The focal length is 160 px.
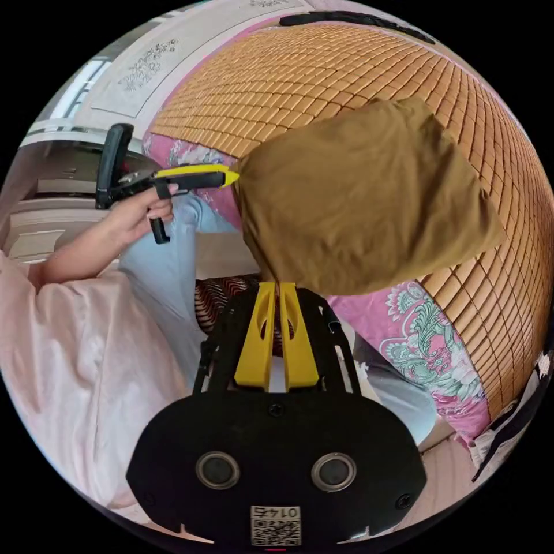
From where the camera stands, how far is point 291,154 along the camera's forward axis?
0.520 feet

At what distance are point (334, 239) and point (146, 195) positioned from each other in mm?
239

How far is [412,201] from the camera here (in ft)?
0.427

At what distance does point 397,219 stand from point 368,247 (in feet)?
0.162

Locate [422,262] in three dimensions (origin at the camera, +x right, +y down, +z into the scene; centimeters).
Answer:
(16.2, -2.2, 13.6)

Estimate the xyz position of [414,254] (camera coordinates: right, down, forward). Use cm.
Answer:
(15.1, -3.1, 13.9)

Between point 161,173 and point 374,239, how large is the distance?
0.266 meters

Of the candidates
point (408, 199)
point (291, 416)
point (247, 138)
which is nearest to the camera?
point (291, 416)

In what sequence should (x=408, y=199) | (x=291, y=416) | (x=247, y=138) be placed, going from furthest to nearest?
(x=247, y=138)
(x=408, y=199)
(x=291, y=416)

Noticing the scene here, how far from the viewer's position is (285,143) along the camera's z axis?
0.155 meters

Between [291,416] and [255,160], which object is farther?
[255,160]

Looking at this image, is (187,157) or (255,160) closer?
(255,160)

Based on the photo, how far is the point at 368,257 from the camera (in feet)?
0.516

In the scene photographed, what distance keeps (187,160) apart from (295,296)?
371 millimetres

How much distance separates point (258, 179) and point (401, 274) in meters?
0.203

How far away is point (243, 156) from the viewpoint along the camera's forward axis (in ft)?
0.656

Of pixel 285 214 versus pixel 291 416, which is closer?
pixel 291 416

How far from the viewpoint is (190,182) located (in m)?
0.167

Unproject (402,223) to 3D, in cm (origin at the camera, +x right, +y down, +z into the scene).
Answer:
(13.8, -6.5, 14.0)

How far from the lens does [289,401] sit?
0.046m

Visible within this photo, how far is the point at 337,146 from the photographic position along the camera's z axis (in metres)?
0.150

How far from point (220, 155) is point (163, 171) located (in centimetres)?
11.7

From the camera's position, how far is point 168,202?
0.179 metres
